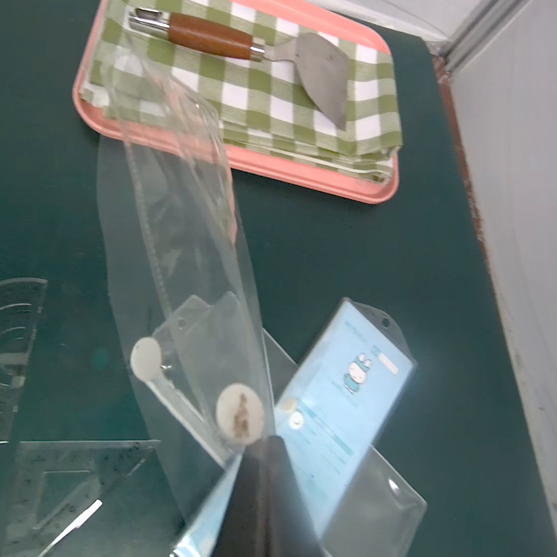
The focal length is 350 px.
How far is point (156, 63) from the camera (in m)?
0.324
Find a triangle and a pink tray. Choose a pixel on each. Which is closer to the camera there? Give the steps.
Triangle: pixel (93, 464), depth ≈ 22.9 cm
Pink tray: pixel (267, 3), depth ≈ 38.5 cm
Compare the depths: 22.9 < 38.5
Closer to the camera: triangle
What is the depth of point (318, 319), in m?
0.310
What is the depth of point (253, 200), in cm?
32.6
